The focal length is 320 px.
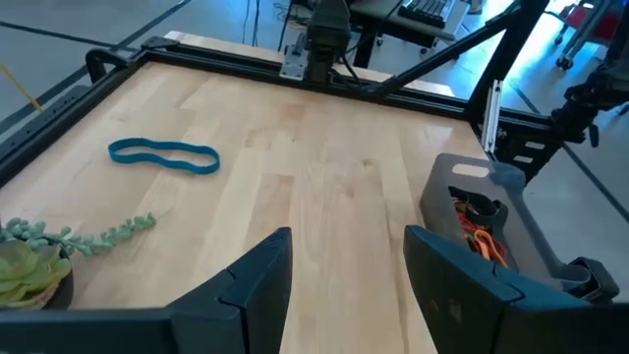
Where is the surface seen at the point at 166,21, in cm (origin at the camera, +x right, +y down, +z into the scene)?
(-145.6, -154.0, 305.2)

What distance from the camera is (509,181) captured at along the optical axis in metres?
0.471

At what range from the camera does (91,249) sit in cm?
33.1

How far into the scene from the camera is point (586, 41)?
3872mm

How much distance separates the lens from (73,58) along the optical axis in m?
2.278

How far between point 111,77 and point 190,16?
10.450 ft

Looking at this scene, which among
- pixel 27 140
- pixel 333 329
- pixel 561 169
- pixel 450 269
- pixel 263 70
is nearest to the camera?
pixel 450 269

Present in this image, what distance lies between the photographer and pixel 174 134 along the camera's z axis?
0.512 meters

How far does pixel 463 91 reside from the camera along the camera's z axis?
2.656 ft

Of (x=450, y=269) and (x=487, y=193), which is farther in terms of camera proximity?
(x=487, y=193)

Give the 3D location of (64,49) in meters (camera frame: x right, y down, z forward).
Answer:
(-1.883, -0.974, 2.347)

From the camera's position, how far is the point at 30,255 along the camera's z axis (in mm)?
252

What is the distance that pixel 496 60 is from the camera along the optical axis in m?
0.641

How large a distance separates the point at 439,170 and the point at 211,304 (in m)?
0.429

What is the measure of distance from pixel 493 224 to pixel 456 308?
1.391 feet

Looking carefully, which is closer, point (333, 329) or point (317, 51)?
point (333, 329)

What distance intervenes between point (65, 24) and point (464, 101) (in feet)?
10.886

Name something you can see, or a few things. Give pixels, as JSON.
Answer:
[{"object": "blue rubber band", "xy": [164, 155]}]
